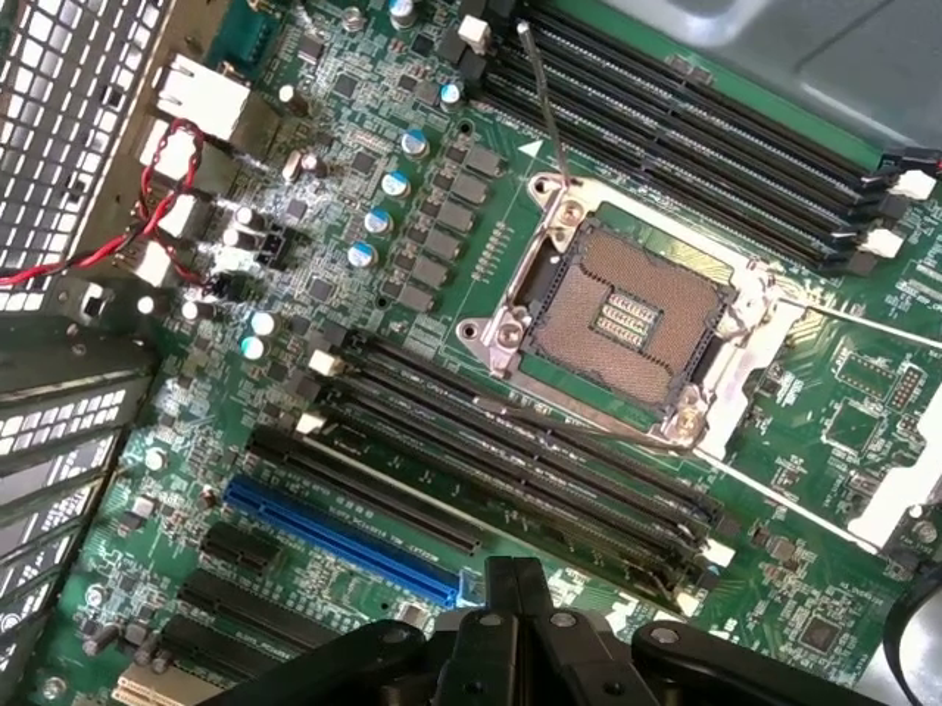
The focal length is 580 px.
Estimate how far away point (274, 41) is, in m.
0.195
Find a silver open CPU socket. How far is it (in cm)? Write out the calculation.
Location: (626, 315)
Opposite edges: (519, 265), (745, 378)
Span in the image = √((745 − 519)² + (378 − 265)²) = 253 px
Real span ≈ 8.6 cm
Distance = focal length × real span / span in the image = 580 × 8.6 / 253 = 19.7 cm
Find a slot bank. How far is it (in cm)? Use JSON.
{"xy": [515, 458], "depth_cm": 21.0}
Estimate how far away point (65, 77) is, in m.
0.140
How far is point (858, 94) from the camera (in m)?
0.180
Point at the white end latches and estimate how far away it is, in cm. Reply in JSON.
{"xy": [716, 553], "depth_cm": 19.4}
